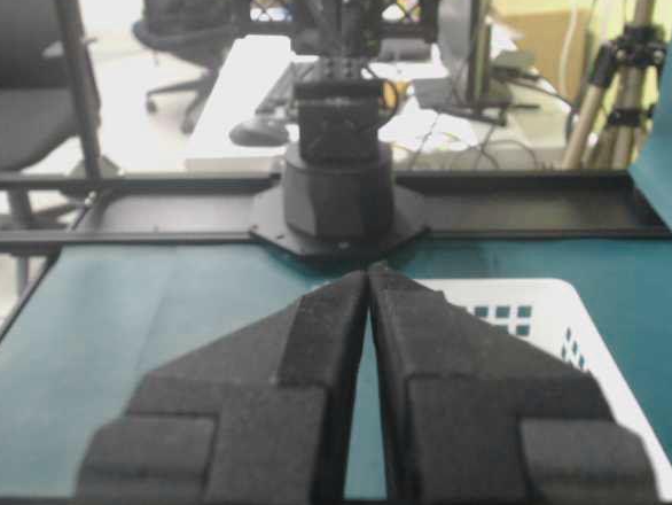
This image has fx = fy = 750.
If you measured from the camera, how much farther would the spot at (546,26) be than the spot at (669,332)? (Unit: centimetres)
About 179.0 cm further away.
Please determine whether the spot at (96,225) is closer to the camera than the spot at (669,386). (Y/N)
N
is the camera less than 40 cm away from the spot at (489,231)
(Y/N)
N
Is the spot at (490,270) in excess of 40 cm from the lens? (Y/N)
Y
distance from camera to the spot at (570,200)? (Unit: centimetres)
93.4 cm from the camera.
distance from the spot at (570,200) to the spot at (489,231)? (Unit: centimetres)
Looks like 15.4 cm.
